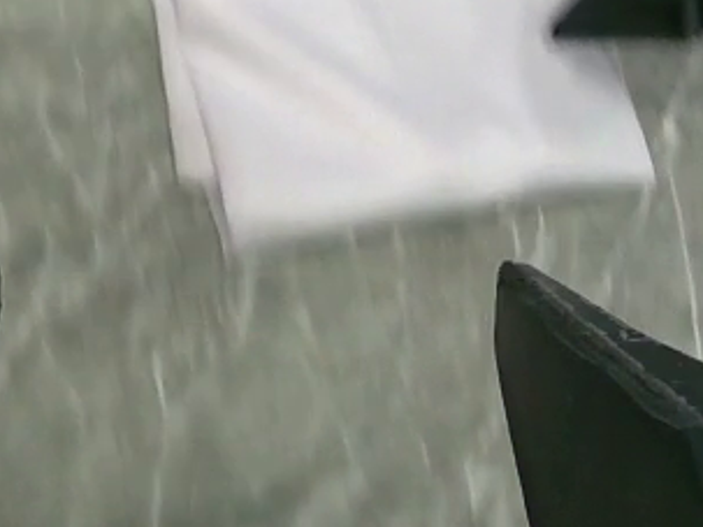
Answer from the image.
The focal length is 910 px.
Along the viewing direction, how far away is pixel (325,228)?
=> 0.422 meters from the camera.
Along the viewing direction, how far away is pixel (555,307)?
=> 0.124 meters from the camera.
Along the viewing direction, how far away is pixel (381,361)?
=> 0.425 meters from the camera.
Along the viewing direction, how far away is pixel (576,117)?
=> 0.492 meters from the camera.
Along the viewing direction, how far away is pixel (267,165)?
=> 0.417 meters from the camera.
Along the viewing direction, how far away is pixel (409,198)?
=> 0.430 meters from the camera.
